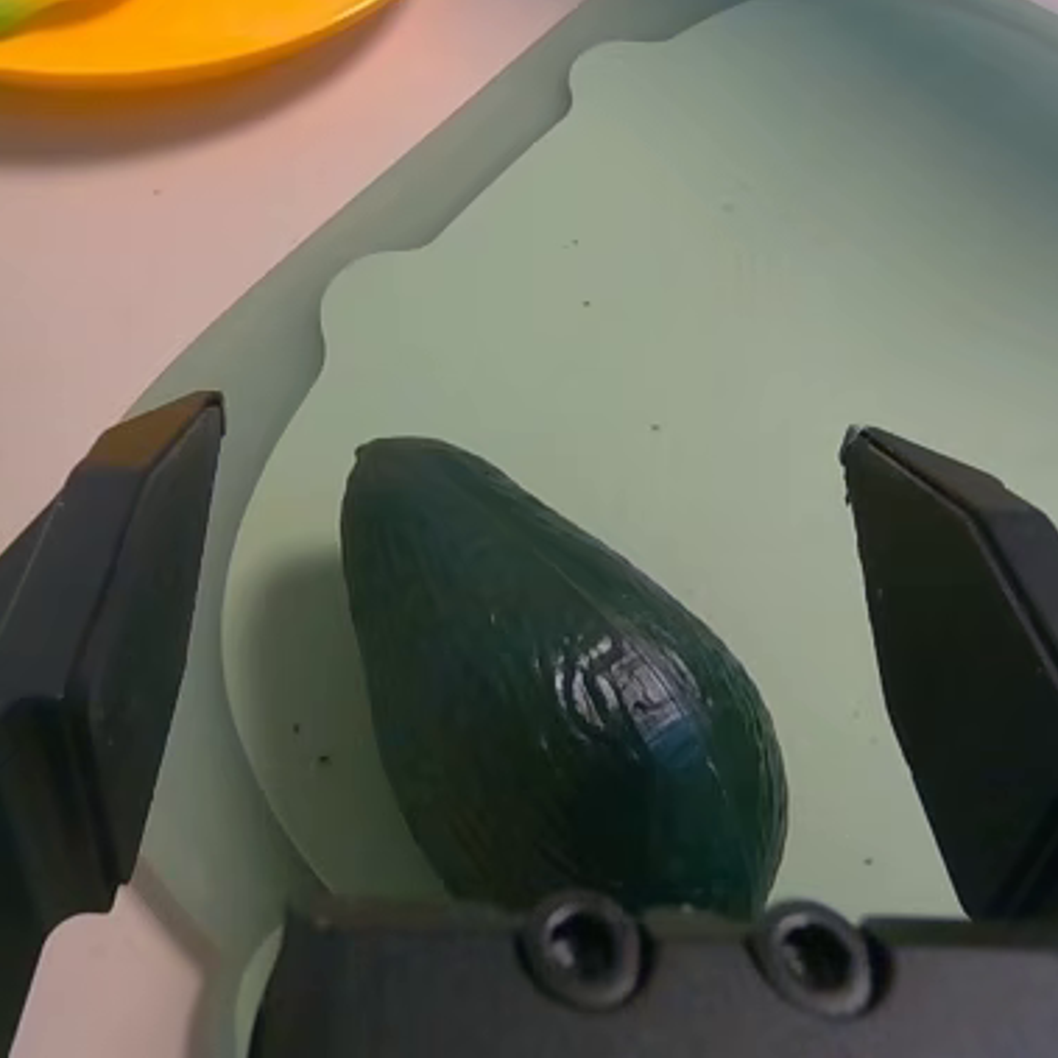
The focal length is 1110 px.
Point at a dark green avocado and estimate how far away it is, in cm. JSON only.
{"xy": [570, 735], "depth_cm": 14.3}
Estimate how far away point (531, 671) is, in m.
0.148
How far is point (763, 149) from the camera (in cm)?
29.2
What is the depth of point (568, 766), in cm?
14.2
